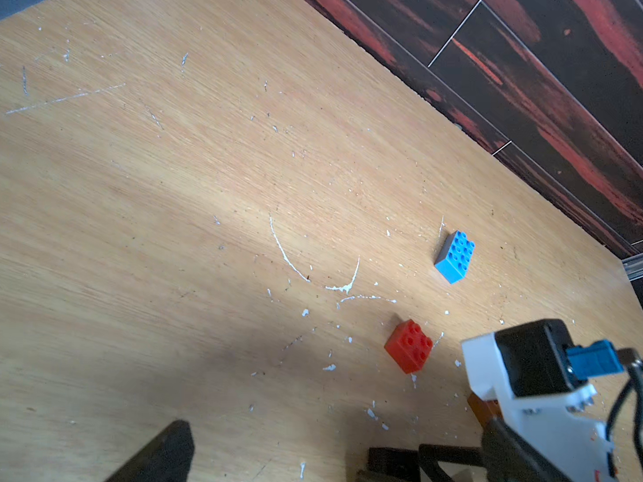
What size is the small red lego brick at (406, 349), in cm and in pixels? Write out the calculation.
Real size ≈ 3.6 cm
Endpoints: (394, 360), (424, 334)
Size in the image = sqrt((424 - 394)^2 + (360 - 334)^2) = 40 px
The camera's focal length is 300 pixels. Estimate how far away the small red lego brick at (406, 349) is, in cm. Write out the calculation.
Depth = focal length * real size / size in the image = 300 * 3.6 / 40 = 27.0 cm
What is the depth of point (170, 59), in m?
0.288
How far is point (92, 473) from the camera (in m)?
0.149
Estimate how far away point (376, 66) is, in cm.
51.2
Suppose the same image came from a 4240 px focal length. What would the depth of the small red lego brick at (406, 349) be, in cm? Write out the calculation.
Depth = focal length * real size / size in the image = 4240 * 3.6 / 40 = 381.6 cm
